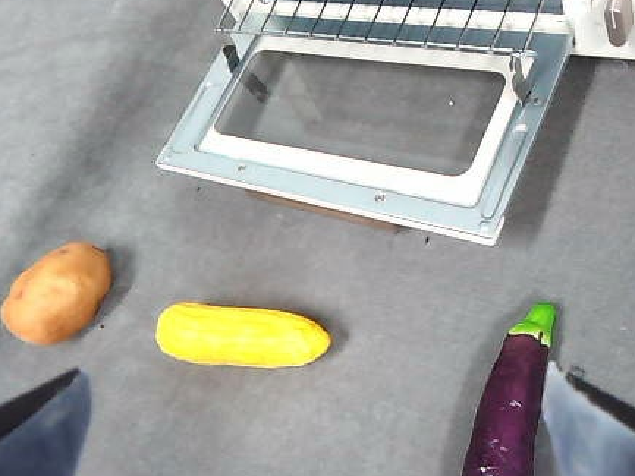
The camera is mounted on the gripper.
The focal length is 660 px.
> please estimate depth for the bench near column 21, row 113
71.3 centimetres
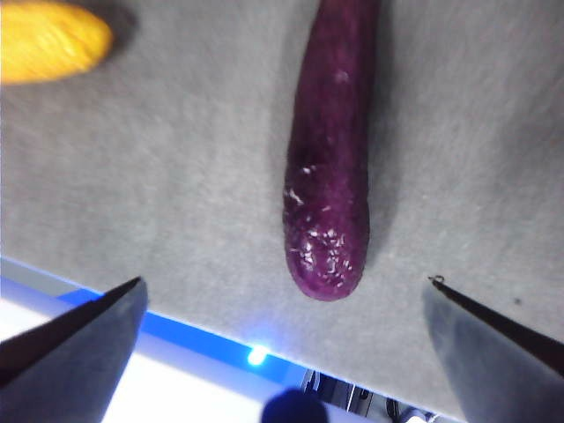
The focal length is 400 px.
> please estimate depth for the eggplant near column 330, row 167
16.6 centimetres
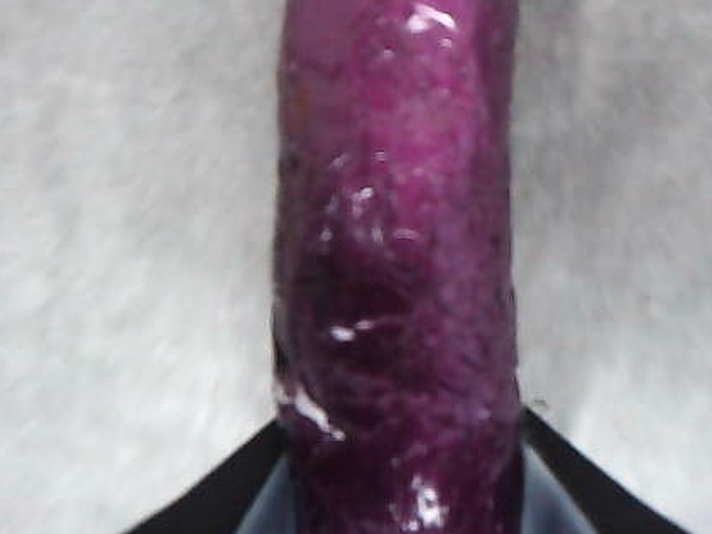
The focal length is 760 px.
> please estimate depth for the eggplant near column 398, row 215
9.6 centimetres
